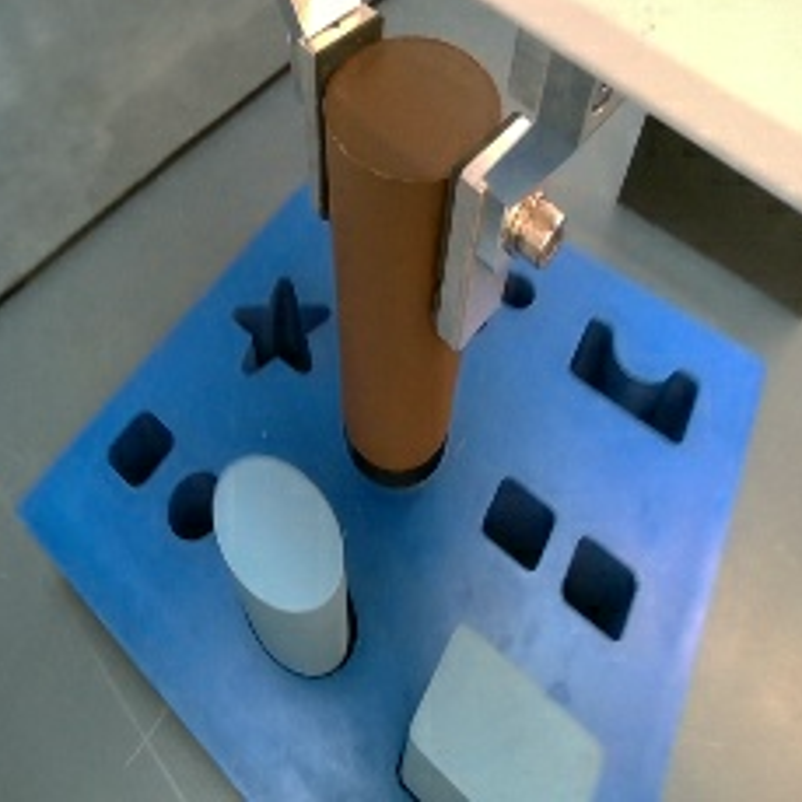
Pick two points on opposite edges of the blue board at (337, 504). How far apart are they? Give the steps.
True span ≈ 25.0 cm
Endpoints: (74, 441), (707, 593)
Apparent span = sqrt((707 - 74)^2 + (593 - 441)^2) = 651 px
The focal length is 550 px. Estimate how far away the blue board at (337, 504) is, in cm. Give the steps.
Distance from the camera = focal length * true span / apparent span = 550 * 25.0 / 651 = 21.1 cm
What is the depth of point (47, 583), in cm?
25.0
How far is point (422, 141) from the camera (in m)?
0.12
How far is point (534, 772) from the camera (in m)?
0.13
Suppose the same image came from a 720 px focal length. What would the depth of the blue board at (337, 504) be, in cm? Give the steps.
Distance from the camera = focal length * true span / apparent span = 720 * 25.0 / 651 = 27.6 cm
